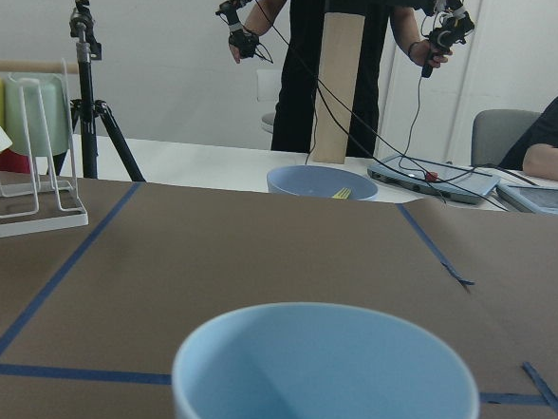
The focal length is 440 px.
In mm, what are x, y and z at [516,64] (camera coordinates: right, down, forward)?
(1313, -803, 2452)

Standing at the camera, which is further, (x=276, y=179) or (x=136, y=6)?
(x=136, y=6)

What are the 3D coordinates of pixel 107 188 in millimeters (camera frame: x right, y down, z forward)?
(-261, -32, 670)

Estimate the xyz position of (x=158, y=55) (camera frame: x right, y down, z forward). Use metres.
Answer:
(-0.638, -0.817, 2.344)

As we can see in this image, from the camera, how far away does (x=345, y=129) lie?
1169 mm

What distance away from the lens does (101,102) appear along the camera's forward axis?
79.5cm

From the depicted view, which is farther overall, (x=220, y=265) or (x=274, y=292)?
(x=220, y=265)

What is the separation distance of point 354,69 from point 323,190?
43.5 cm

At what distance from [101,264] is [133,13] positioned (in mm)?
2177

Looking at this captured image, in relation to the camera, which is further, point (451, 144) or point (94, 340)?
point (451, 144)

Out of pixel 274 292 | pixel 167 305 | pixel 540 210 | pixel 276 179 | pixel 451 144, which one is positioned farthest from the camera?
pixel 451 144

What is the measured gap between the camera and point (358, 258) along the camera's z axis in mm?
507

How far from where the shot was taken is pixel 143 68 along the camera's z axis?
2366mm

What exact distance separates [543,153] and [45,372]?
55.00 inches

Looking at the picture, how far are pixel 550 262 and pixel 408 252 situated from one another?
0.170 m

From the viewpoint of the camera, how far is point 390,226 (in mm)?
610

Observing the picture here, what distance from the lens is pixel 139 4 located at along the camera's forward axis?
225.1 centimetres

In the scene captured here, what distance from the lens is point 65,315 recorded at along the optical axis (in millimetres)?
366

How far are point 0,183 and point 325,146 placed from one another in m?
0.794

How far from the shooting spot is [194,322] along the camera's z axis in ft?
1.215

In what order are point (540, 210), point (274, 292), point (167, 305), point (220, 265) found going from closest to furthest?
point (167, 305) → point (274, 292) → point (220, 265) → point (540, 210)

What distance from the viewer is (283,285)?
0.439m

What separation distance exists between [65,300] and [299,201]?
14.86 inches
